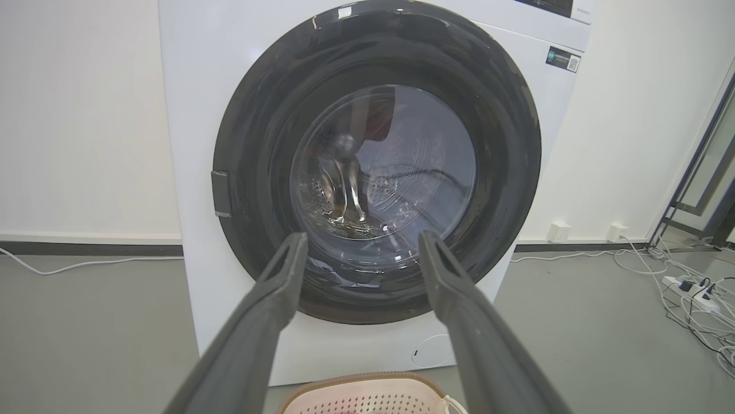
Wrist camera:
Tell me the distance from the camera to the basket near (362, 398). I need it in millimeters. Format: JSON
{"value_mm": 466}
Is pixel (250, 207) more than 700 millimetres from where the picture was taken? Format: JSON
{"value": false}
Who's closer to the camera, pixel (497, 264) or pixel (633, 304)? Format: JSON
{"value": "pixel (497, 264)"}
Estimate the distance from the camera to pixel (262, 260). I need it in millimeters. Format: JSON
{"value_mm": 411}
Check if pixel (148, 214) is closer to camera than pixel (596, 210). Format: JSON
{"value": true}
